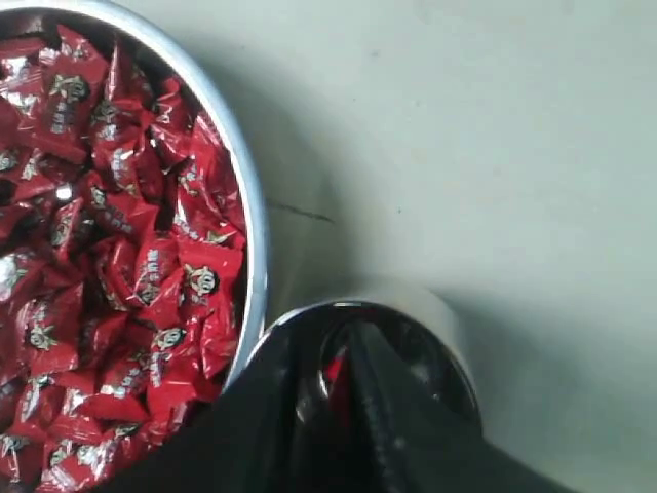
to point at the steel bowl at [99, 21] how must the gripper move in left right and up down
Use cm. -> Jog 9.0 cm left and 7.7 cm up.
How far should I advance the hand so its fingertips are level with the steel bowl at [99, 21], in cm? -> Around 12.2 cm to go.
